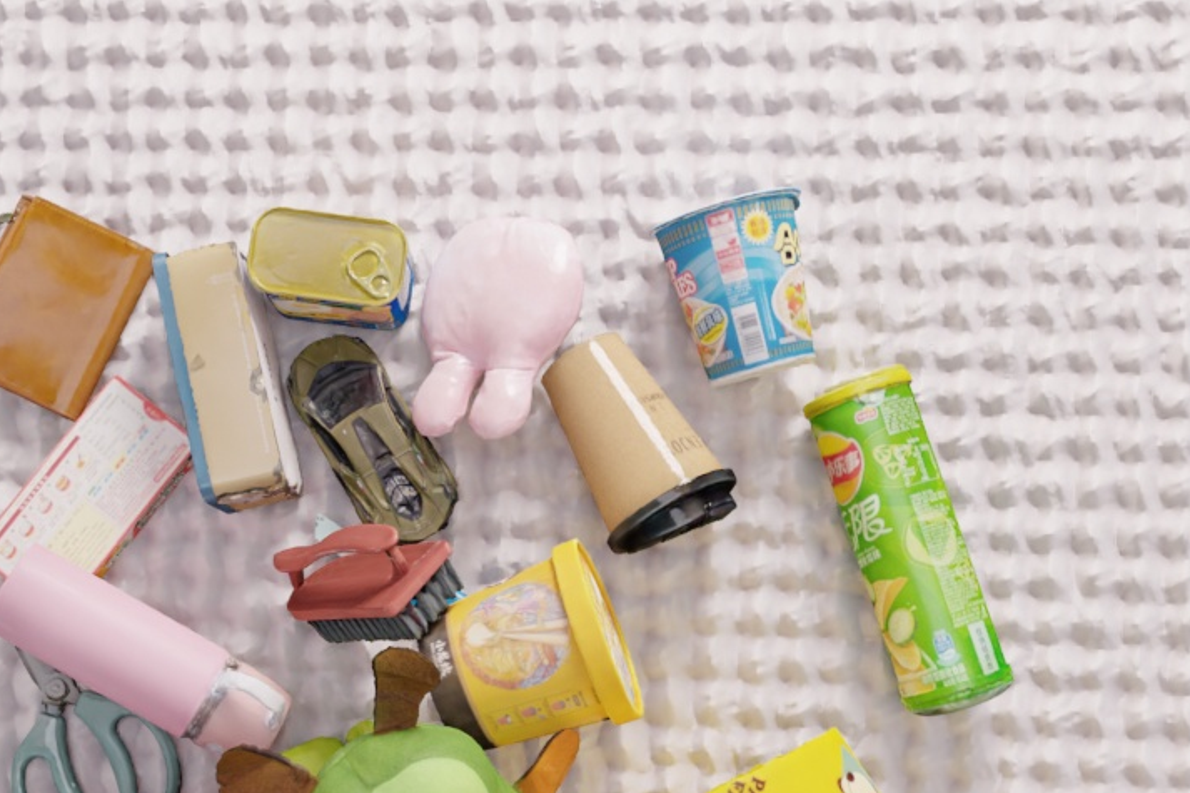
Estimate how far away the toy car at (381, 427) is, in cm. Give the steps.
Edges: (307, 344), (433, 536)
Actual size across the view: about 15.4 cm
Size in the image = sqrt((433 - 307)^2 + (536 - 344)^2) = 230 px
Focal length: about 1530 px
Depth = focal length * actual size / size in the image = 1530 * 15.4 / 230 = 102.4 cm
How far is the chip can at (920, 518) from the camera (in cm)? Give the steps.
Edges: (852, 381), (965, 709)
Actual size across the view: about 22.4 cm
Size in the image = sqrt((965 - 852)^2 + (709 - 381)^2) = 347 px
Depth = focal length * actual size / size in the image = 1530 * 22.4 / 347 = 98.8 cm
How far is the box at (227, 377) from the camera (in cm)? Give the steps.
Edges: (198, 247), (253, 508)
Actual size across the view: about 17.6 cm
Size in the image = sqrt((253 - 198)^2 + (508 - 247)^2) = 267 px
Depth = focal length * actual size / size in the image = 1530 * 17.6 / 267 = 100.9 cm
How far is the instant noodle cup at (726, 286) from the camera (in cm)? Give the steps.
Edges: (725, 200), (774, 368)
Actual size across the view: about 11.4 cm
Size in the image = sqrt((774 - 725)^2 + (368 - 200)^2) = 175 px
Depth = focal length * actual size / size in the image = 1530 * 11.4 / 175 = 99.7 cm
